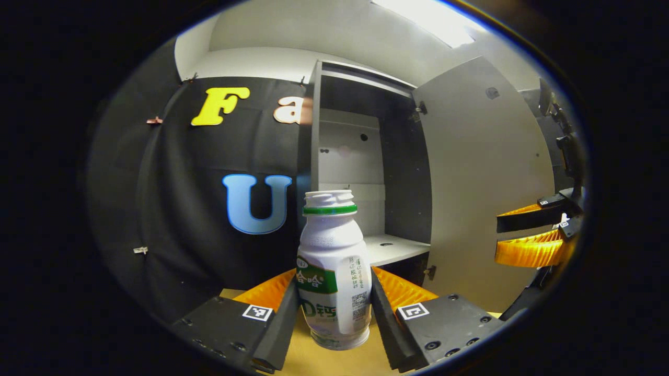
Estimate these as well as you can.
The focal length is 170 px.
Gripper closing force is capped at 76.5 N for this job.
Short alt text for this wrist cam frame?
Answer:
Gripper holding a white bottle near a cabinet
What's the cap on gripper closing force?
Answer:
76.5 N
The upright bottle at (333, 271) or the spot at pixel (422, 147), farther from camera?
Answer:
The spot at pixel (422, 147)
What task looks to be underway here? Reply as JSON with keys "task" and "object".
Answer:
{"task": "holding or moving an object near a cabinet", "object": "white plastic bottle"}
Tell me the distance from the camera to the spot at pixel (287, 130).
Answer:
~0.820 metres
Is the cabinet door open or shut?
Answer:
open
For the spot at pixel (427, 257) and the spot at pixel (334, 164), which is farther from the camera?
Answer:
The spot at pixel (334, 164)
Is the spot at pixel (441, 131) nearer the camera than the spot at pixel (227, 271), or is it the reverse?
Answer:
The spot at pixel (441, 131)
